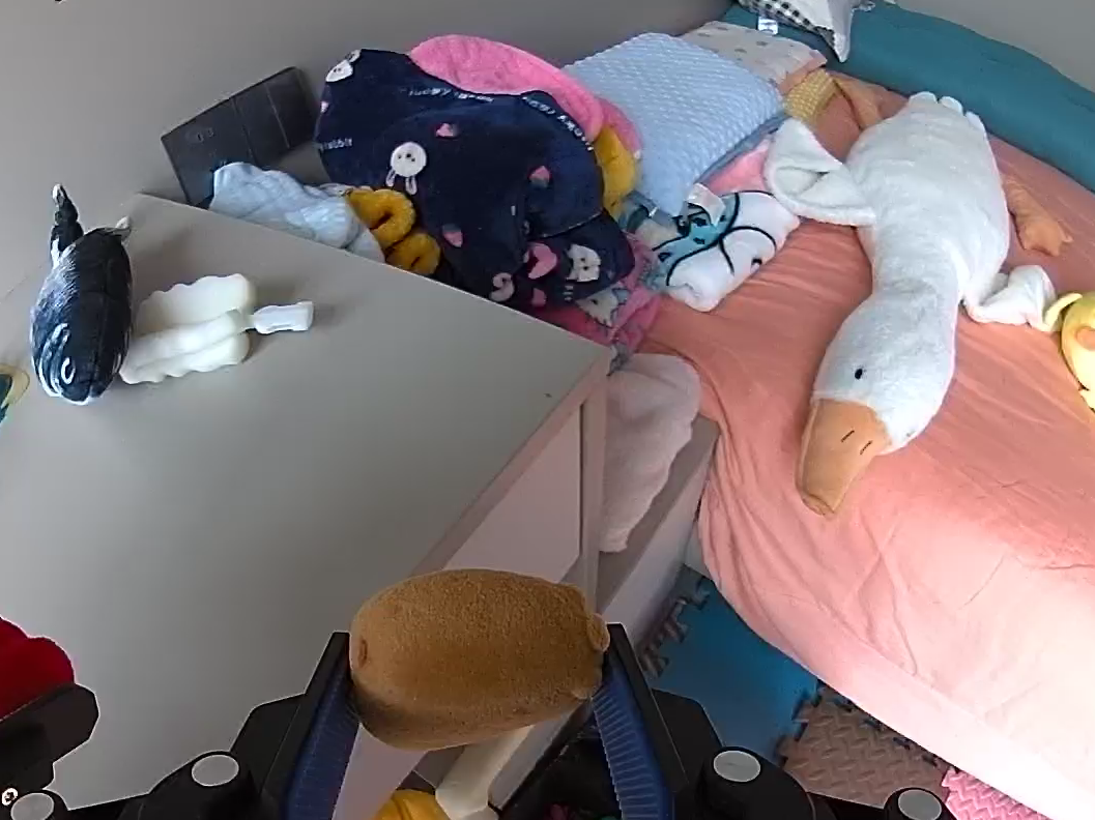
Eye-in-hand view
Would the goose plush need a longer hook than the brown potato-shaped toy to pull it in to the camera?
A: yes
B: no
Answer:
A
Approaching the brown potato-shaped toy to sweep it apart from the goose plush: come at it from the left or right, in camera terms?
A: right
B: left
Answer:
A
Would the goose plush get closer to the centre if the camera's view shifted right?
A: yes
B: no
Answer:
A
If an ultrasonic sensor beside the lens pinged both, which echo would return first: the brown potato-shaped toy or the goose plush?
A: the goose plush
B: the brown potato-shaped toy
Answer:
B
